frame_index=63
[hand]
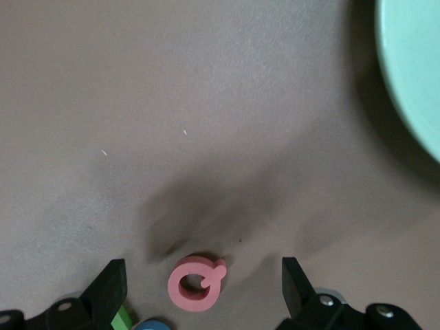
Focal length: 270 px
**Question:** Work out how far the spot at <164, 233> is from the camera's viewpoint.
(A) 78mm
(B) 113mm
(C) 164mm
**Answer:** C

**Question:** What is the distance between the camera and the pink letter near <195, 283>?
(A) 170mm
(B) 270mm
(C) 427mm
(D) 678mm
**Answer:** A

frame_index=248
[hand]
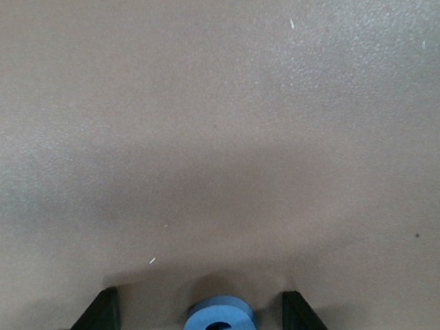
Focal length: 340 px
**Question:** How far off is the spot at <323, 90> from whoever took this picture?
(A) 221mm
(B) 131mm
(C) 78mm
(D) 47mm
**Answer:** B

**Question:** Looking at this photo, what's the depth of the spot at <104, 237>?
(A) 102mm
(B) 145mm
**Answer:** B

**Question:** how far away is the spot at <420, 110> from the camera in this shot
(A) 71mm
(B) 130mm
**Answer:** B

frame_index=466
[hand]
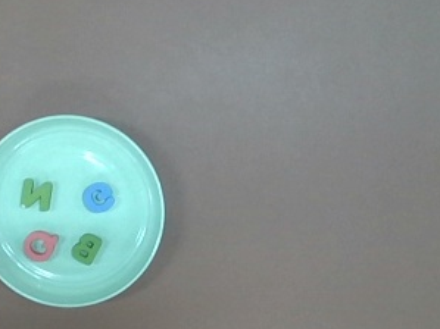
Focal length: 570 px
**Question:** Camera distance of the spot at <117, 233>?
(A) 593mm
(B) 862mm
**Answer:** A

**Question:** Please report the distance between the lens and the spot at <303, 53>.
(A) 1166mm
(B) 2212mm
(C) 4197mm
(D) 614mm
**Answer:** D

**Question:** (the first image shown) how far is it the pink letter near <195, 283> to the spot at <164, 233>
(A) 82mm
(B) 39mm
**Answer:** B

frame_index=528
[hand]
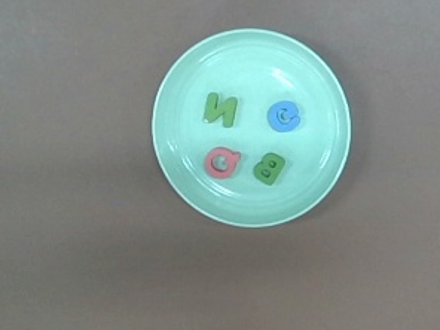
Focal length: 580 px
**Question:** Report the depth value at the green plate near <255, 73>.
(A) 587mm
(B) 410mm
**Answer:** A

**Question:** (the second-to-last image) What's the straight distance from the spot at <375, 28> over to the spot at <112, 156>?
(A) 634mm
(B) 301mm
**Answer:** B

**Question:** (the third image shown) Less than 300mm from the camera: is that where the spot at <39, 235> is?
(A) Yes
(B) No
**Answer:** B

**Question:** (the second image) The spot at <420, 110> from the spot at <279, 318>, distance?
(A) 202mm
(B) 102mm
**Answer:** B

